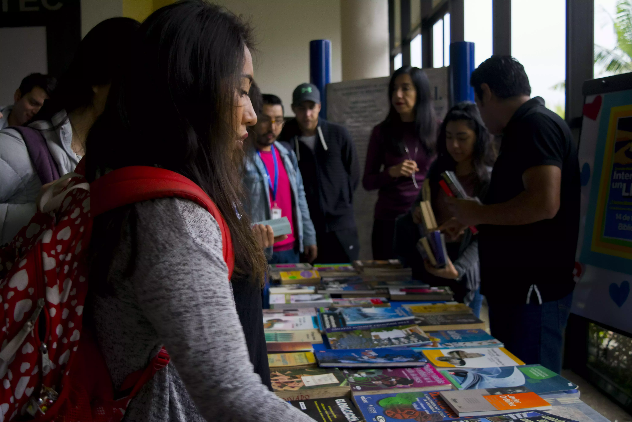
How much distance separates the camera from the pink book cover at (397,379)? A rough figure will do. Spell it out.

one hundred sixty-three centimetres

Range to the magazine with cityscape cover at (509,378)? A rough figure will do. Spell it out.

one hundred sixty-four centimetres

I want the one farther from the camera, the young woman holding books at (473,178) or the book with orange cover at (492,401).

the young woman holding books

Of the two, the man in black t-shirt at (526,215) and the spot at (89,242), which one is farther back?

the man in black t-shirt at (526,215)

Estimate the distance from the camera to the spot at (186,15). A rough figure will do. Spell it out.

one hundred fifteen centimetres

what is distance of the spot at (211,291) to the camera
A rough figure will do. Spell it out.

one hundred three centimetres

